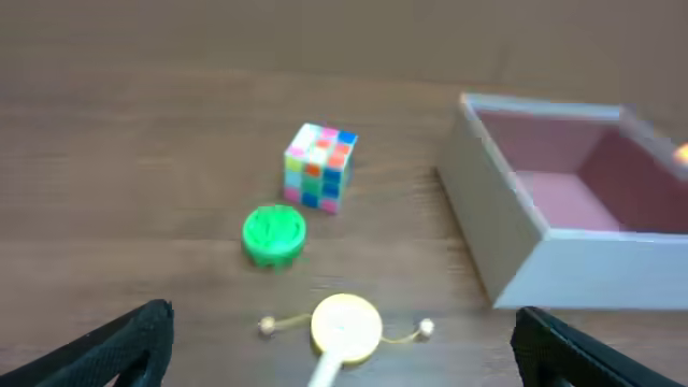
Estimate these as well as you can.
To be in line with the colour cube at x=318, y=160, the fingertips should slide 2 centimetres to the left.
The straight-line distance between the gripper tips and the green disc at x=273, y=232 is 20 centimetres.
The fingertips would draw even with the colour cube at x=318, y=160 after a forward move of 22 centimetres.
